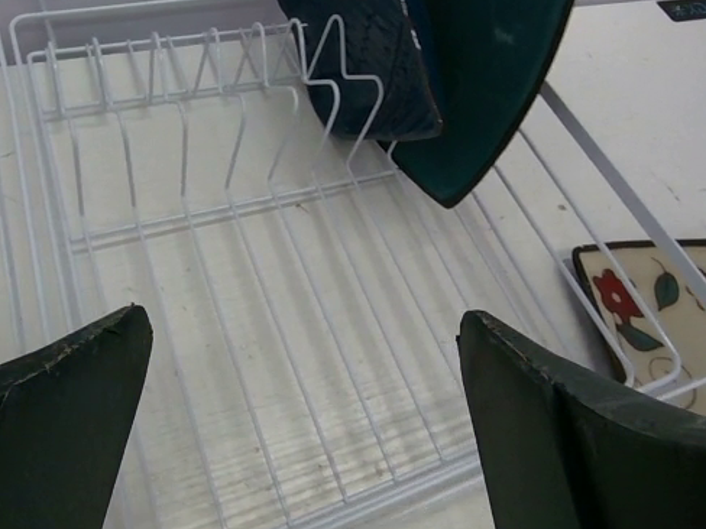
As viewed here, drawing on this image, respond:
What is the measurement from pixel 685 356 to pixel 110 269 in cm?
38.2

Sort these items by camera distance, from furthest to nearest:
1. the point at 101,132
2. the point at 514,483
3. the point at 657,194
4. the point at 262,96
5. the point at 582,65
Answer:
1. the point at 582,65
2. the point at 657,194
3. the point at 262,96
4. the point at 101,132
5. the point at 514,483

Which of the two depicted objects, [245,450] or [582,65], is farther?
[582,65]

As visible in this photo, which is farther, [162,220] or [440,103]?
[162,220]

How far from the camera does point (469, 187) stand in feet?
1.114

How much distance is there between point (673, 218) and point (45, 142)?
47.9cm

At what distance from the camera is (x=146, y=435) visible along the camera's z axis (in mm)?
300

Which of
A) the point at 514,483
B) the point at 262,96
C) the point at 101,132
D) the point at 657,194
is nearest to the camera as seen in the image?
the point at 514,483

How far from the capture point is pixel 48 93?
1.277 feet

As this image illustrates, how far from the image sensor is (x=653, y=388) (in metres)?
0.357

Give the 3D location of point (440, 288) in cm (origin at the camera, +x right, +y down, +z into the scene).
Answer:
(5.9, 1.6, 38.8)

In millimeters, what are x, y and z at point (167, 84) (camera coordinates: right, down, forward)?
(-141, -136, 420)

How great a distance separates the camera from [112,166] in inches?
14.68

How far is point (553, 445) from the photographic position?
9.0 cm

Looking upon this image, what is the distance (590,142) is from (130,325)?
0.919ft

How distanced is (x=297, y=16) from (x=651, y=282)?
32.6 centimetres

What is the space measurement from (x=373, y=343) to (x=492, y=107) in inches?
6.12

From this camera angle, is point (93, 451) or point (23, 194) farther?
point (23, 194)

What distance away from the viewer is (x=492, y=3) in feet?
1.005

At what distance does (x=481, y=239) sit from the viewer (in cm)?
41.6

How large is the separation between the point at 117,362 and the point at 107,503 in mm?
31

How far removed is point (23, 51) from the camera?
0.396m

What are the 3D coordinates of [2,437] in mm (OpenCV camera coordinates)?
(-52, 26, 82)
